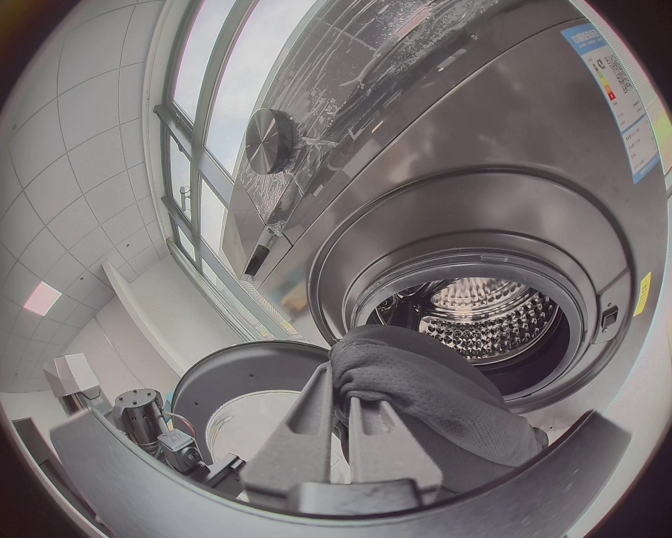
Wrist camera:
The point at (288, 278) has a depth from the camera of 0.27m.
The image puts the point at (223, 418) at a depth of 0.23m.
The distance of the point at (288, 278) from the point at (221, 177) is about 1.41m.
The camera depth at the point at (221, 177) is 1.16m.
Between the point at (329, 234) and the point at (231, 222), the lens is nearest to the point at (329, 234).
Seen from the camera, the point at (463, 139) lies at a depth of 0.08m.
